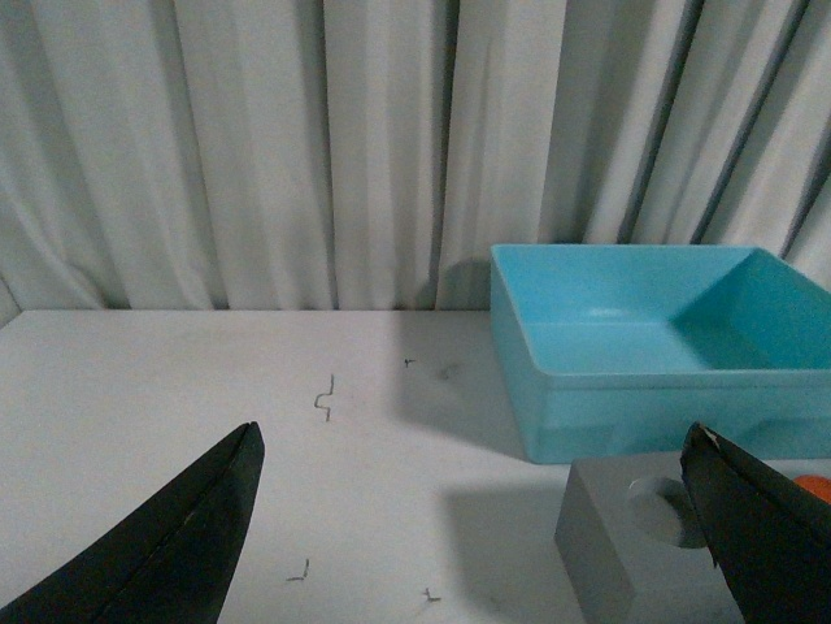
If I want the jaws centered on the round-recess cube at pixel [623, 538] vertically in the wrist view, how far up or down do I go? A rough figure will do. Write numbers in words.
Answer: one hundred seventy-two millimetres down
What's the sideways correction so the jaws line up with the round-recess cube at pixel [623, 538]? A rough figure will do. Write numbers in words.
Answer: one hundred four millimetres right
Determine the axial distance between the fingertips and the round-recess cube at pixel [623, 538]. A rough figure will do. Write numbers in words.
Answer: one hundred four millimetres
